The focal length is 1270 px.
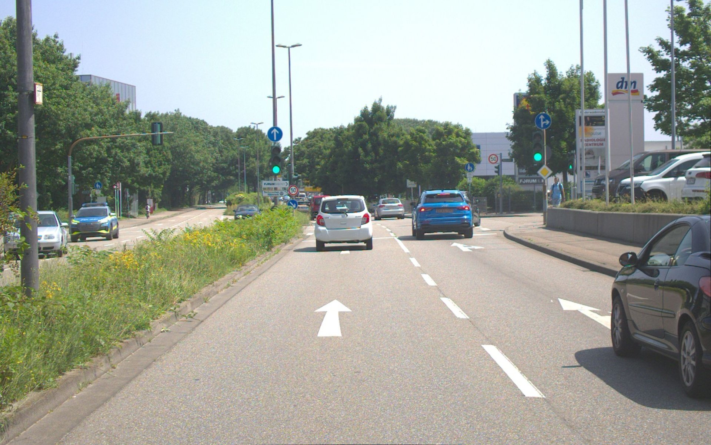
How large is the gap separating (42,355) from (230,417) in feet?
4.62

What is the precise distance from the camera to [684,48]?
43975mm

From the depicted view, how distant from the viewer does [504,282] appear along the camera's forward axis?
22.2 metres

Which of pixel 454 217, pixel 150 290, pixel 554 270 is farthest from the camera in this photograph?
pixel 454 217

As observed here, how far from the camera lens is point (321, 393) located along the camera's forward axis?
9.90 metres

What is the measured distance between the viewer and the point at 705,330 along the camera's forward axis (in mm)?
9361

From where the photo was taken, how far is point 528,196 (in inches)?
2973

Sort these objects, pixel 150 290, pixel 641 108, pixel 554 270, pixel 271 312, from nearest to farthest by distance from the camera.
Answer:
1. pixel 150 290
2. pixel 271 312
3. pixel 554 270
4. pixel 641 108

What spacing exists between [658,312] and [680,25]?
42938 mm

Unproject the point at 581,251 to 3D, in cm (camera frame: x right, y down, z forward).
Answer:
(547, 79, 3033)

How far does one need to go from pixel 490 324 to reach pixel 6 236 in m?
6.98

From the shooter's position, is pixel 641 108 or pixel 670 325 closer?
pixel 670 325

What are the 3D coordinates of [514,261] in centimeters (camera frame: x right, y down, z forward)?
(364, 98, 2852)

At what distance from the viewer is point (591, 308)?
17.1m

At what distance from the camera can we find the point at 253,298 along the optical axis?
18831 millimetres

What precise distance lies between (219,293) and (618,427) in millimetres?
10887

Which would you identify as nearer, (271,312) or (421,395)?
(421,395)

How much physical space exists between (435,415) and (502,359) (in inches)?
118

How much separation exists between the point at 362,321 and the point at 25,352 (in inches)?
293

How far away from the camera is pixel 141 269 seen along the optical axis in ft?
56.1

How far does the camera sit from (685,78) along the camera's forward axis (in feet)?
144

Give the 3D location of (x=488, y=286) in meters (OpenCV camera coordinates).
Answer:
(2.29, 1.14, 21.37)

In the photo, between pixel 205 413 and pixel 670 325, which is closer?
pixel 205 413
